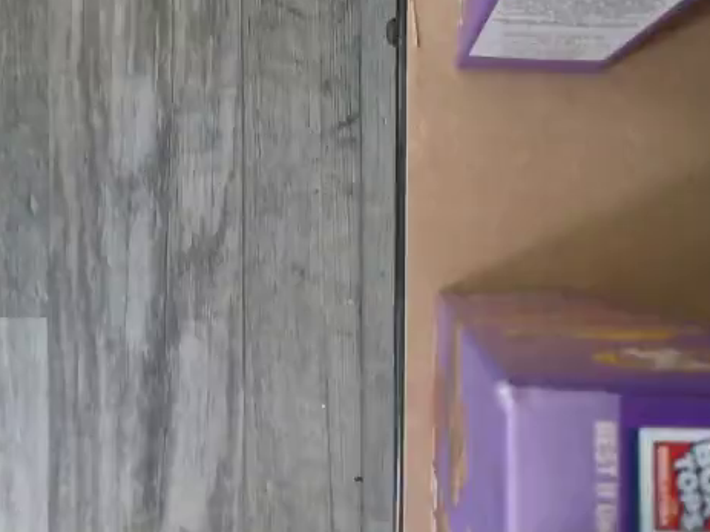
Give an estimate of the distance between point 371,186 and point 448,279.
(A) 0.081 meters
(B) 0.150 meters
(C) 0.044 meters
A
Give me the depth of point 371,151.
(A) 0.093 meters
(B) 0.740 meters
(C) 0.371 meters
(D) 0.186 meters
C
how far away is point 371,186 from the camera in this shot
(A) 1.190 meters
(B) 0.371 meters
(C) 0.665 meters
B
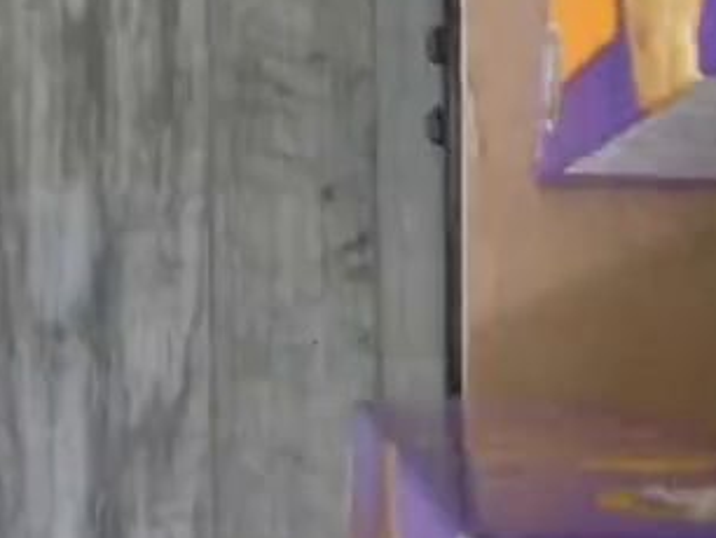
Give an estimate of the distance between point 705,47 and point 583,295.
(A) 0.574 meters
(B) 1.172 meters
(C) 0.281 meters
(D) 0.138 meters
D
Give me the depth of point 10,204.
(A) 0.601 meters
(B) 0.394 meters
B
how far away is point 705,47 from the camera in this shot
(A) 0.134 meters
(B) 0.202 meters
B
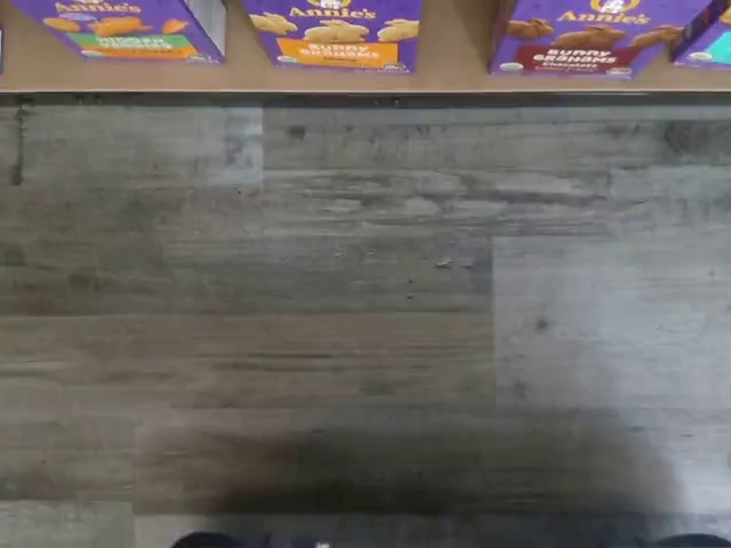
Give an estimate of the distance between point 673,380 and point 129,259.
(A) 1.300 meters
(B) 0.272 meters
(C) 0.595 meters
C
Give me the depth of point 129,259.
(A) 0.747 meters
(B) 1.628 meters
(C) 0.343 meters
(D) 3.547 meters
A
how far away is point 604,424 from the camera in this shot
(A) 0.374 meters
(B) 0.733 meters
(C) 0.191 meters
B
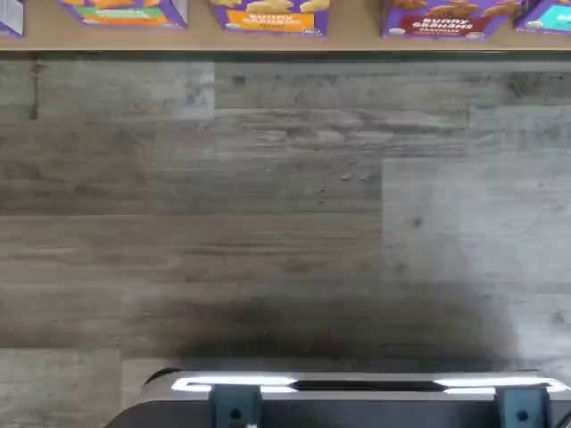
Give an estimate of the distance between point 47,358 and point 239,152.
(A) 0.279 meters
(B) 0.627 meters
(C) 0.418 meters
C
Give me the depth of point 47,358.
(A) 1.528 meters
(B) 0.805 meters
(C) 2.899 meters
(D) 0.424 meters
B
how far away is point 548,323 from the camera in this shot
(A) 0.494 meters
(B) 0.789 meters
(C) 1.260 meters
B
